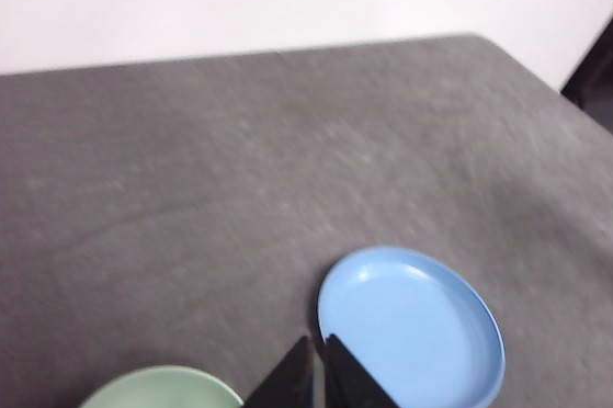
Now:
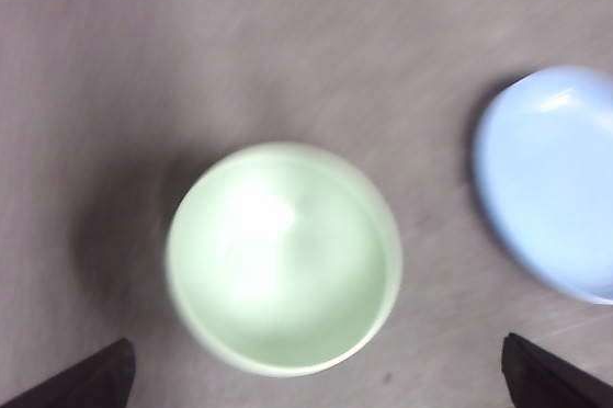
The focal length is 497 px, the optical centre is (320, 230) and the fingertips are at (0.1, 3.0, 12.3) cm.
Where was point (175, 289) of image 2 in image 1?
out of view
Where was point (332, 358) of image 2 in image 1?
out of view
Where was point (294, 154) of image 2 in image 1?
[160, 374]
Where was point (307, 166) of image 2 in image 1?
[173, 382]
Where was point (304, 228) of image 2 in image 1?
out of view
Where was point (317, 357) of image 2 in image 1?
out of view
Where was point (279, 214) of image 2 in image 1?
out of view
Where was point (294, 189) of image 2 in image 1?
[164, 404]
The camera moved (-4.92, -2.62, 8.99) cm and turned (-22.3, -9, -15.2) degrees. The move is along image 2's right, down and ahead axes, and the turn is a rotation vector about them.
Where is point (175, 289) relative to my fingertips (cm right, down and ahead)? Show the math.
In image 1: out of view, so can't triangulate
Depth by eye ~ 27.7 cm
Right of the camera = (x - centre x) * depth / focal length = (175 - 320) * 27.7 / 497 = -8.1 cm
Down from the camera = (y - centre y) * depth / focal length = (289 - 230) * 27.7 / 497 = 3.3 cm
Offset = (right, down, depth) - fingertips = (-8.1, 3.3, 27.7) - (0.1, 3.0, 12.3) = (-8.2, 0.3, 15.4) cm
If I closed now, would that point be between the fingertips? no
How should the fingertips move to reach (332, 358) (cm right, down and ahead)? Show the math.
In image 1: out of view, so can't triangulate
Depth by eye ~ 28.9 cm
Right of the camera = (x - centre x) * depth / focal length = (332 - 320) * 28.9 / 497 = 0.7 cm
Down from the camera = (y - centre y) * depth / focal length = (358 - 230) * 28.9 / 497 = 7.4 cm
Offset = (right, down, depth) - fingertips = (0.7, 7.4, 28.9) - (0.1, 3.0, 12.3) = (0.6, 4.4, 16.6) cm
If I closed now, would that point be between the fingertips? no
